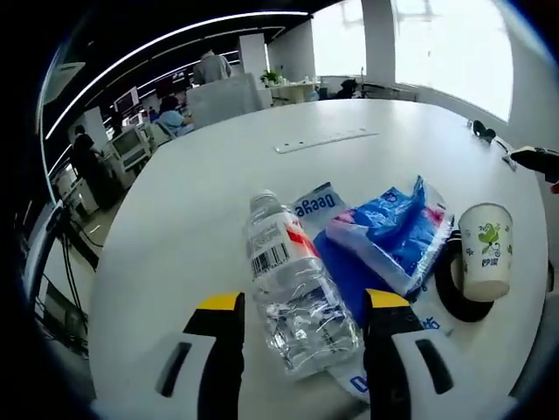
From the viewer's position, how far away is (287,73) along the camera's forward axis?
4.12 meters

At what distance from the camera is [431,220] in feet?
0.56

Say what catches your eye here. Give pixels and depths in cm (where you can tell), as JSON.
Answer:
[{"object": "water bottle", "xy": [293, 280]}, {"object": "blue packet", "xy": [389, 236], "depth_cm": 14.4}]

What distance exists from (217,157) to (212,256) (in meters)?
0.30

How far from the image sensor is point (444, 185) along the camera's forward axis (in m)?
0.25

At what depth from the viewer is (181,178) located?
35.7cm

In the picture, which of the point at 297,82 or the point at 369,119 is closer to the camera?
the point at 369,119

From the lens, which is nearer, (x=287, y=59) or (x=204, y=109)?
(x=204, y=109)

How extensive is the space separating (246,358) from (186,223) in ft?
0.68

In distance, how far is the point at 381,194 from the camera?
249 mm

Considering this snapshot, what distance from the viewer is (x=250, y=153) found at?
15.54 inches

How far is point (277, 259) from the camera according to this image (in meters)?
0.12

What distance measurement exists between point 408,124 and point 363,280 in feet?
2.10

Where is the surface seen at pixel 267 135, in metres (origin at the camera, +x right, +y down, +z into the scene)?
(-0.083, -0.226, 0.482)

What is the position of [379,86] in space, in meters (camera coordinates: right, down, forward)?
(1.112, -1.748, 1.868)

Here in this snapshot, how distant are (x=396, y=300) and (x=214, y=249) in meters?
0.20

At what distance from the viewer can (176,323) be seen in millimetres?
134

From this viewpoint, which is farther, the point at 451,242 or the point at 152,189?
the point at 152,189
